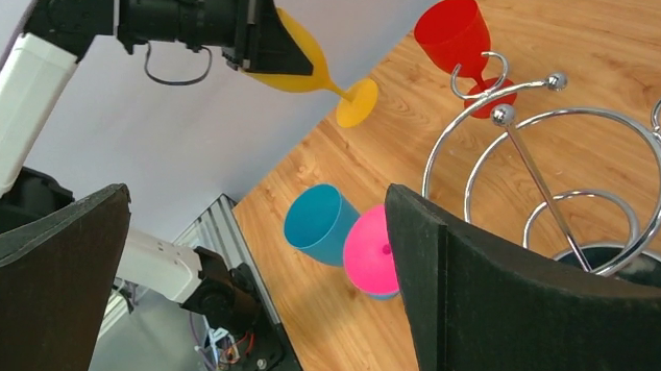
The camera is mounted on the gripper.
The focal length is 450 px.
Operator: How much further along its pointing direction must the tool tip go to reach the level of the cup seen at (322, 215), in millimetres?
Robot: 202mm.
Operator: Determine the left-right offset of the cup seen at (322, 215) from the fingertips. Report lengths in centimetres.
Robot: 6.5cm right.
